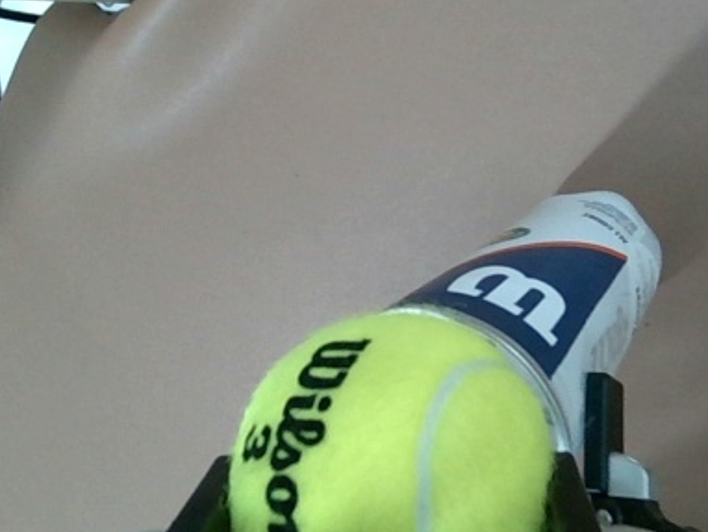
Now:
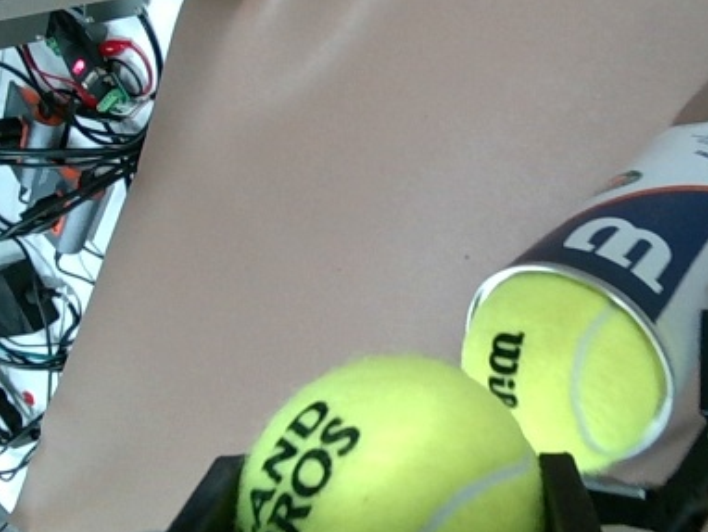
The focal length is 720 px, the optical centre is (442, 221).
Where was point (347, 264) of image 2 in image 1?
[194, 337]
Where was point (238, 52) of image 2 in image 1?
[90, 92]
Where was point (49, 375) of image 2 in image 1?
out of view
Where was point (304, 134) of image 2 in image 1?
[159, 187]
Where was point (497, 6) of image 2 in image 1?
[382, 62]
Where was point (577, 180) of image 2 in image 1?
[455, 251]
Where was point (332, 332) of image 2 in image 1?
[170, 417]
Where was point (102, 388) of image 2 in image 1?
out of view
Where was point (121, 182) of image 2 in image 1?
out of view
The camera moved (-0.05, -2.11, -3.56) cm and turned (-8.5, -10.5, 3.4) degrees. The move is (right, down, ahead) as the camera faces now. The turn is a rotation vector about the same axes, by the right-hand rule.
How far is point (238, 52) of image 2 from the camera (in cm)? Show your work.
Match in image 1: (90, 92)
Lens distortion: small
Corrected for the turn = (90, 92) rotated by (8.5, 10.5, -3.4) degrees = (223, 8)
Shift in y = 8 - 52 = -44 px
Pixels from centre = 8 - 221 = -213 px
Depth = (focal length * move down - pixels from centre * move ahead) / shift = (720 * (-2.11) - (-213) * (-3.56)) / (-44) = (-1519.2 - 758.28) / (-44) = -2277.48 / (-44) = 51.8 cm
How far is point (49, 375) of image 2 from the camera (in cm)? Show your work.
Match in image 1: out of view, so can't triangulate
Estimated depth ≈ 87.4 cm
